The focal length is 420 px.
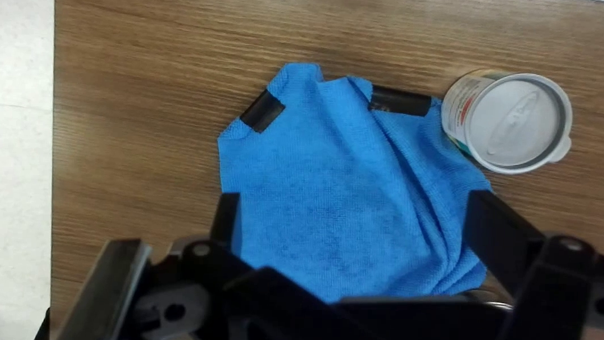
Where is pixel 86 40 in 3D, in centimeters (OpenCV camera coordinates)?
(-18.3, -11.0, 34.7)

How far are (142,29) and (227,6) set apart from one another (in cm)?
7.5

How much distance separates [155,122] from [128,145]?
0.116ft

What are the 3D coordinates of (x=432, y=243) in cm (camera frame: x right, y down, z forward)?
(11.3, 6.4, 37.0)

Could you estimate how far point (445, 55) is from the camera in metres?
0.335

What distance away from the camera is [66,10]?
13.39 inches

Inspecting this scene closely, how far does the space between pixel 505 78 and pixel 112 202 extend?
34.3cm

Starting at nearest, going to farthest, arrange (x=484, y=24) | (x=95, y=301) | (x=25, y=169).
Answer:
(x=95, y=301), (x=484, y=24), (x=25, y=169)

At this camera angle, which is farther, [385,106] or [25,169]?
[25,169]

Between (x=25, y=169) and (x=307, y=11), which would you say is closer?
(x=307, y=11)

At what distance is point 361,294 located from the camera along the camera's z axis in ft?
1.294

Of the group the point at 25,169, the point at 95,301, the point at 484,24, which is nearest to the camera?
the point at 95,301

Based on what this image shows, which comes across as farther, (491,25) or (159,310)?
(491,25)

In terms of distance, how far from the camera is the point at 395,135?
335mm

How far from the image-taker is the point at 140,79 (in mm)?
354

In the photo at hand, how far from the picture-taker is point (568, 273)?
99mm

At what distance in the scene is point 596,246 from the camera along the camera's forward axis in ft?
1.238

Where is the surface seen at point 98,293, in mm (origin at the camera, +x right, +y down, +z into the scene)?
(-47, 28, 95)

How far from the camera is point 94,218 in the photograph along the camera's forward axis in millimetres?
394

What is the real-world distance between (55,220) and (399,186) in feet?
1.069

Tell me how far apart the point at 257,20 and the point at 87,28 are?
14.5 centimetres

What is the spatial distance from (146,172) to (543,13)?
0.353 m

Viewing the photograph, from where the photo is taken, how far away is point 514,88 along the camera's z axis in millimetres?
276
